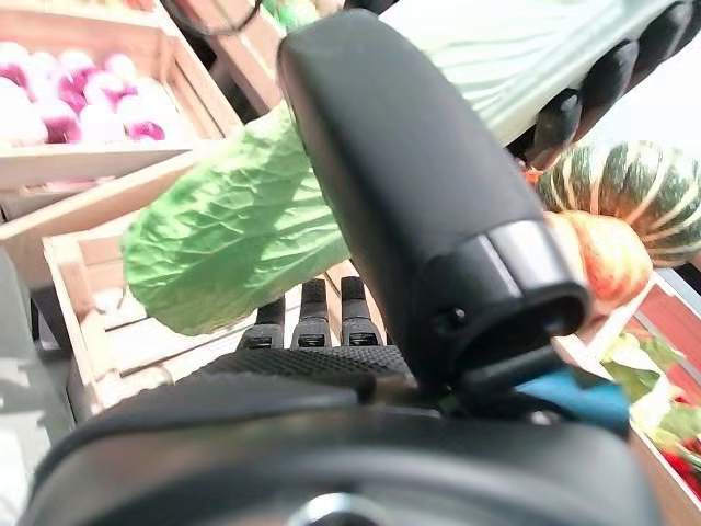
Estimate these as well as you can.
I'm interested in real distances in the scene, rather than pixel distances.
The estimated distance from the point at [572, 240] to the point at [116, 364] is 59 cm.
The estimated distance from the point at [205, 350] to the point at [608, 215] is 59 cm.
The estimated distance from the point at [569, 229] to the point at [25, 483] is 94 cm.
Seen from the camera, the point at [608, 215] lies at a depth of 44 cm.
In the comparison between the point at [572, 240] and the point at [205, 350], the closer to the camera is the point at [572, 240].
